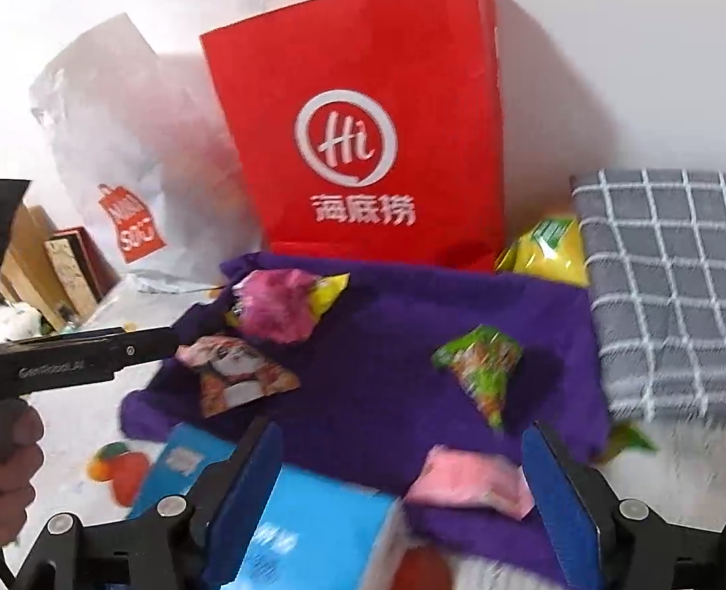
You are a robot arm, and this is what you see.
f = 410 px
As for the small pink packet @ (471, 482) and the purple cloth @ (394, 331), the farther away is the purple cloth.
The grey checked folded cloth @ (722, 284) sits 24.8 centimetres from the camera.
Comparing the point at (315, 442) and the blue box @ (307, 559), the more distant object is the point at (315, 442).
In the comparison between the point at (110, 282) and the yellow packet @ (548, 244), the closer to the camera is the yellow packet @ (548, 244).
The camera is separated from the point at (293, 226) by 39.5 centimetres.
